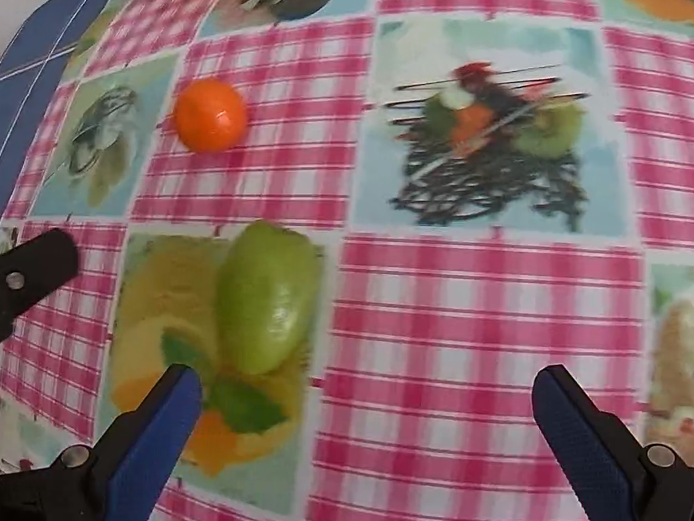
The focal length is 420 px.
Compared with the orange at (210, 109), is the green fruit at (270, 274) down or up in the picture? -> Down.
Is the width of the green fruit at (270, 274) over 80 millimeters? -> No.
